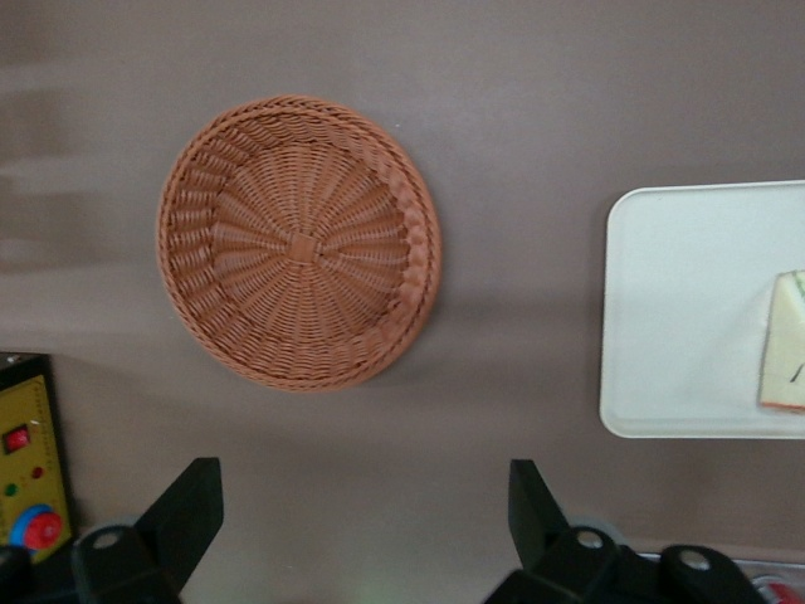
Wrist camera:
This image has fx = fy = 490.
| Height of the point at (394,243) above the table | 1.6 centimeters |
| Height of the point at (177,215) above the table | 4.6 centimeters |
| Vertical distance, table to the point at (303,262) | 1.6 centimeters |
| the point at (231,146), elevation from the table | 3.5 centimeters |
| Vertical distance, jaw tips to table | 37.5 centimeters |
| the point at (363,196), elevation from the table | 1.8 centimeters |
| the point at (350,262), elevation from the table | 1.7 centimeters |
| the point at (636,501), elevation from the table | 0.0 centimeters |
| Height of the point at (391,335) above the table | 4.5 centimeters |
